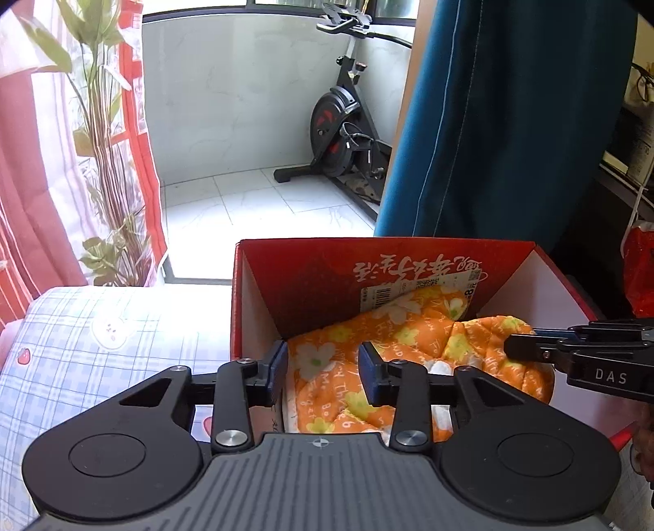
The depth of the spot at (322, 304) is 267mm.
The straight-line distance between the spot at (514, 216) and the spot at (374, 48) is 1352mm.
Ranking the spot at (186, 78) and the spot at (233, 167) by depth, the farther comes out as the spot at (233, 167).
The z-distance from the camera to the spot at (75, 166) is 373mm.
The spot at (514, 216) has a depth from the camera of 353mm.
